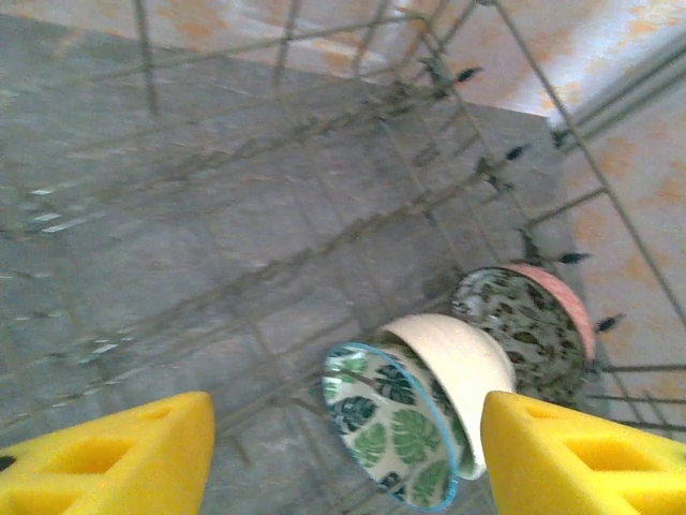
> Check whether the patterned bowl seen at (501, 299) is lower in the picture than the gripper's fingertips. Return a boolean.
false
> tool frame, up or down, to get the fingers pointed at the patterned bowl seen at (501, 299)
down
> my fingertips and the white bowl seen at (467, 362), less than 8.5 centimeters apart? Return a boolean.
false
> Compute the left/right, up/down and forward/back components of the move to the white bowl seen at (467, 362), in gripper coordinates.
7.4 centimeters to the right, then 10.0 centimeters down, then 13.4 centimeters forward
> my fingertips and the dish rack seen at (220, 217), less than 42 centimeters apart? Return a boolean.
true
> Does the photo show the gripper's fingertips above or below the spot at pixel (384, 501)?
above
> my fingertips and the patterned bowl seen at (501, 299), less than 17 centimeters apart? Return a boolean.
false
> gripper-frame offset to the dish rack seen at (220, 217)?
11.4 centimeters to the left, then 6.2 centimeters down, then 28.3 centimeters forward
